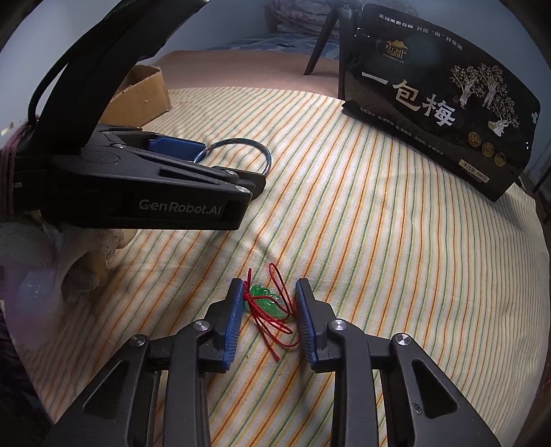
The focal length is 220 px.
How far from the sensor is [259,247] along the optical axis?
0.135m

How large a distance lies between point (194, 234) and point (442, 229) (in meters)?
0.195

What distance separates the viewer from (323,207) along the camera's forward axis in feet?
0.496

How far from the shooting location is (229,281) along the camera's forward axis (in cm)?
12.4

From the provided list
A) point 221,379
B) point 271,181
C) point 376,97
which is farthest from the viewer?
point 376,97

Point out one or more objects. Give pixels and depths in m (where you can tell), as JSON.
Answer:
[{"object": "green pendant", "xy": [265, 297], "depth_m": 0.118}, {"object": "tangled red cord", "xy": [274, 328]}]

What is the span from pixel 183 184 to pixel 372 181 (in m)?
0.147

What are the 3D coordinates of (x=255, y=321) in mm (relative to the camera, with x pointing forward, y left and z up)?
(112, 11, -54)

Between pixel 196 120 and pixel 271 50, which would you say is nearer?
pixel 196 120

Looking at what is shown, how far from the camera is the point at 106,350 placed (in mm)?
93

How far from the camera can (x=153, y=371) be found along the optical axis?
58 millimetres

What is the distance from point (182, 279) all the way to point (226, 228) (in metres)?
0.051

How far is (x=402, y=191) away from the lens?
160mm

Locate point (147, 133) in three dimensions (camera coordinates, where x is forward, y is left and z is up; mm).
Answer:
(135, 98, 71)

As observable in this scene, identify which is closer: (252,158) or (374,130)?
(252,158)

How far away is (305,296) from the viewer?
101 millimetres

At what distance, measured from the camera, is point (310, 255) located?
132mm

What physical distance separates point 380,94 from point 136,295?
28.7cm
